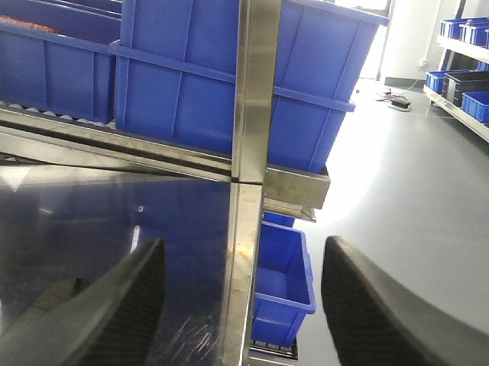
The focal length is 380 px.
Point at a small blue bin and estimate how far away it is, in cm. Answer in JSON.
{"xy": [283, 306], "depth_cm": 104.4}
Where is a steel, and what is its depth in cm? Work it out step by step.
Pixel: (258, 14)
Edge pixels: (236, 90), (272, 92)
Size in the image = √((272 − 236)² + (92 − 90)²) = 36 px
Physical size ≈ 6.1 cm
Depth = focal length × physical size ÷ size in the image = 380 × 6.1 ÷ 36 = 64.4 cm
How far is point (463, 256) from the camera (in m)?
2.02
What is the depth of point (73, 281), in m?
0.44
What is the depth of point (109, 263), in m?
0.49
